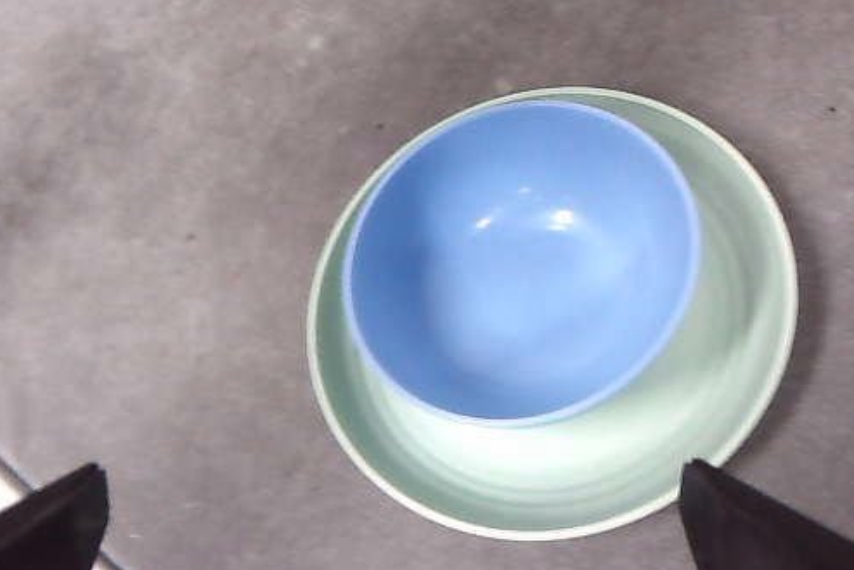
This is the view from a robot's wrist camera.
> Looking down the gripper's axis, how far ahead of the tips is the bowl located at (524, 259)?
(A) 5.5 centimetres
(B) 14.3 centimetres
(C) 23.1 centimetres
(D) 8.8 centimetres
C
> Determine if the bowl located at (524, 259) is positioned left of the end effector.
(A) Yes
(B) No
B
